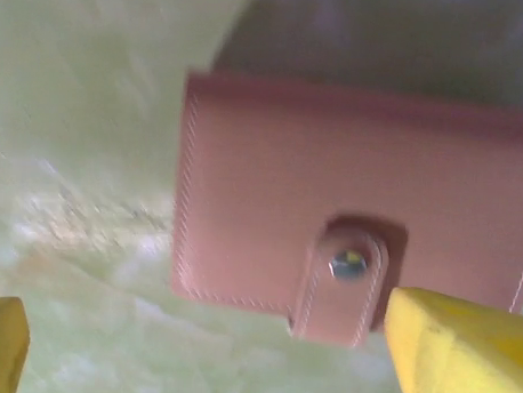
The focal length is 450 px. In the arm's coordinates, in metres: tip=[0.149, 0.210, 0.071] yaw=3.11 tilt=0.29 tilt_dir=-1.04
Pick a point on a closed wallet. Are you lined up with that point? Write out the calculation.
Closed wallet: at (367, 198)
Spot straight below the gripper: (227, 237)
Offset right in the picture ~ 0.041 m
Offset up in the picture ~ 0.012 m
Picture right, in the arm's axes = (cos(yaw), sin(yaw)) = (cos(3.11), sin(3.11)) = (-1.000, 0.032)
Picture up, in the arm's axes = (-sin(yaw), cos(yaw)) = (-0.032, -1.000)
Move = offset right * picture right + offset up * picture up = 0.041 * (-1.000, 0.032) + 0.012 * (-0.032, -1.000) = (-0.041, -0.011) m
Target = tip + move = (0.149, 0.210) + (-0.041, -0.011) = (0.108, 0.199) m
Distance to move = sqrt((-0.041)**2 + (-0.011)**2) = 0.042 m
Lined up (within 0.02 m)? 0.042 >= 0.02, so no
